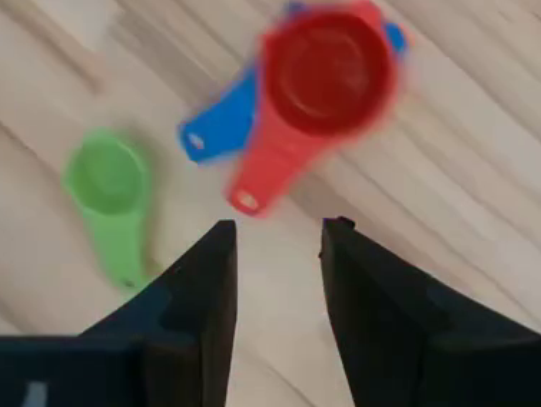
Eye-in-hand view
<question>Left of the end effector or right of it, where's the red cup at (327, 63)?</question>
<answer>Right</answer>
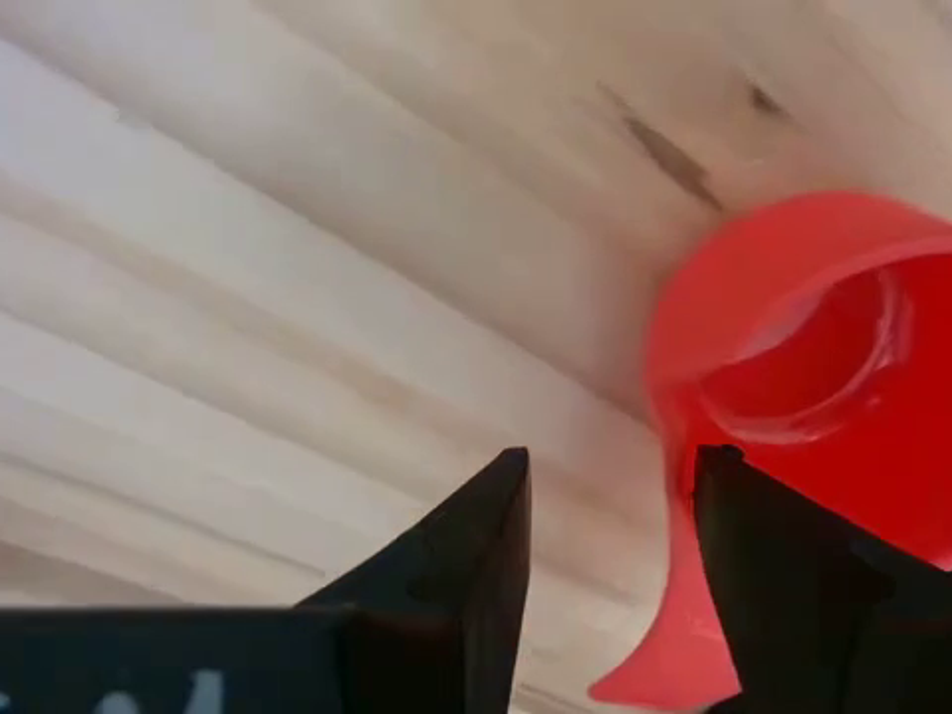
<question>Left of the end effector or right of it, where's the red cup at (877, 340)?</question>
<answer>Right</answer>
